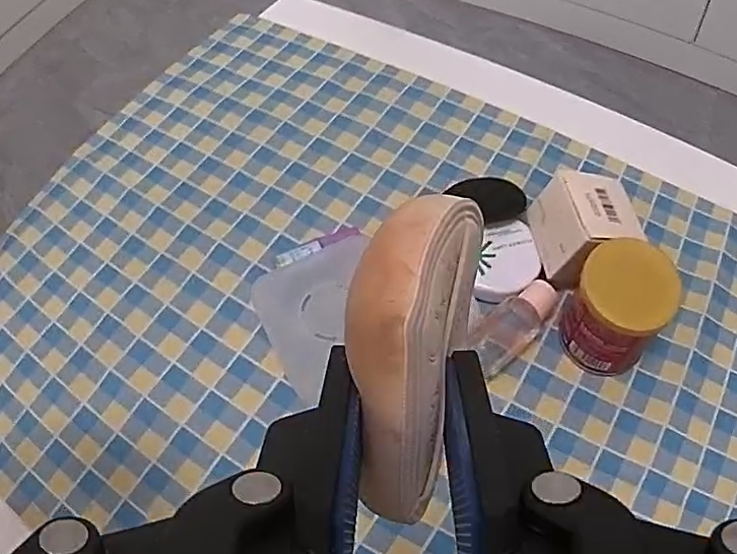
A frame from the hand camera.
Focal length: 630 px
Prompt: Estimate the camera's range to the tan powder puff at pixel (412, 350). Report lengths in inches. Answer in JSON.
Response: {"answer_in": 3.8}

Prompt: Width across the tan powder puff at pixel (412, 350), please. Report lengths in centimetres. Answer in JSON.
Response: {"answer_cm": 1.7}

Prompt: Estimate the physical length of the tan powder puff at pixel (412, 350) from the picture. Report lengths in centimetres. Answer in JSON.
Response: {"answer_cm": 6.1}

